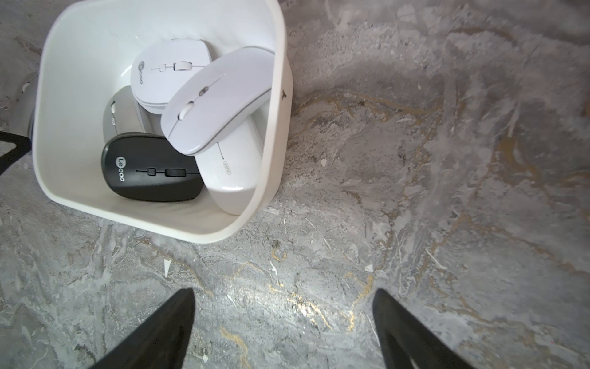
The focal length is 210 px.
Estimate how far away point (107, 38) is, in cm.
21.1
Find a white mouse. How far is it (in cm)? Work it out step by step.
Position in the image: (167, 64)
Opposite edges: (136, 98), (192, 39)
Size in the image = √((192 − 136)² + (98 − 39)²) = 81 px
Physical size ≈ 7.8 cm
Depth = focal length × physical size ÷ size in the image = 210 × 7.8 ÷ 81 = 20.2 cm
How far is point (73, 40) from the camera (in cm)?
20.1
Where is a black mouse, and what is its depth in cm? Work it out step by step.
Position in the image: (148, 172)
Opposite edges: (150, 201), (155, 135)
Size in the image = √((155 − 150)² + (201 − 135)²) = 66 px
Physical size ≈ 5.8 cm
Depth = focal length × physical size ÷ size in the image = 210 × 5.8 ÷ 66 = 18.5 cm
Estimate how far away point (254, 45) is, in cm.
17.7
